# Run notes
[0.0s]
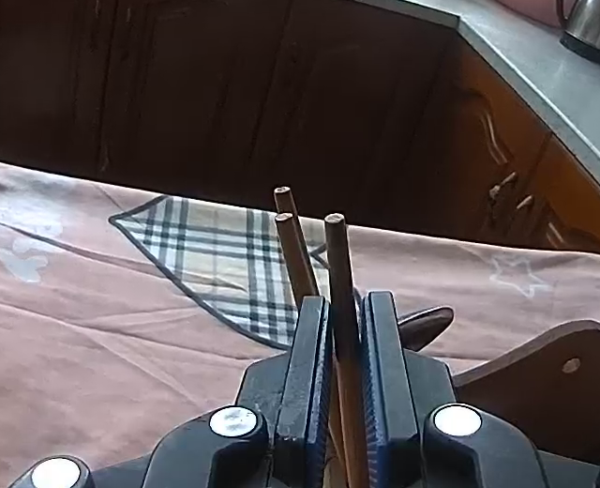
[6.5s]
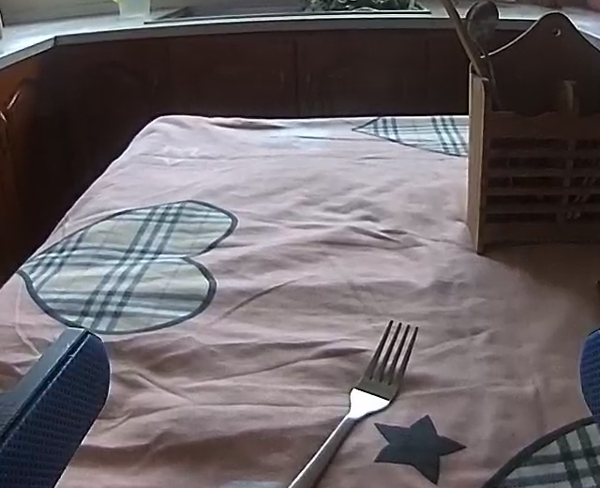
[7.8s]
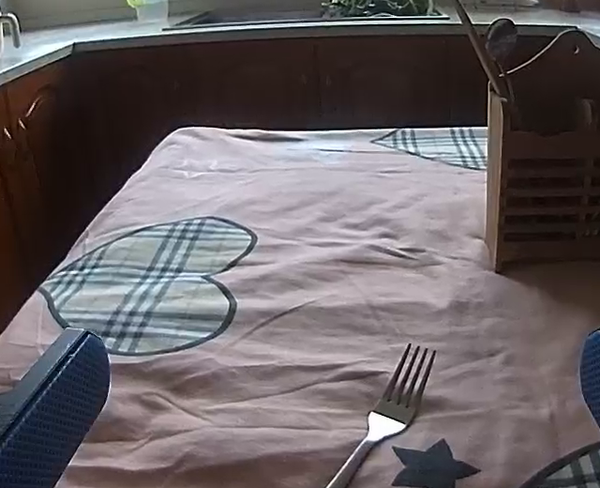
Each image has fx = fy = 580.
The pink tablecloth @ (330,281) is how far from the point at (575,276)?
0.193 m
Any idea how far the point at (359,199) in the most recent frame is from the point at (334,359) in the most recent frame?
0.246 m
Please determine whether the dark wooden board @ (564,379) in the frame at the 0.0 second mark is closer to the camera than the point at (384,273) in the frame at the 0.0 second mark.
yes
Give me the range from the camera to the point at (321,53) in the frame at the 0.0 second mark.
1.165 m
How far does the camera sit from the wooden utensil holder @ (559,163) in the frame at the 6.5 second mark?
0.406 m
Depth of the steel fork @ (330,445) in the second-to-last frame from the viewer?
0.281 m
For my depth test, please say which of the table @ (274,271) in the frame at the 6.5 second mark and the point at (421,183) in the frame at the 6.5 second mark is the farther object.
the point at (421,183) in the frame at the 6.5 second mark
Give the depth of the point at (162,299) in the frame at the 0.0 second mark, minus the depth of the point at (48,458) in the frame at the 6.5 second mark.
0.288 m
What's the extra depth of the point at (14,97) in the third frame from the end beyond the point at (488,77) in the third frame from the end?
0.159 m
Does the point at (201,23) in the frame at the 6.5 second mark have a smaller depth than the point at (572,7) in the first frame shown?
no
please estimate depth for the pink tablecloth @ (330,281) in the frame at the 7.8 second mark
0.443 m
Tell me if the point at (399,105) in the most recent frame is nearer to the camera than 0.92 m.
no
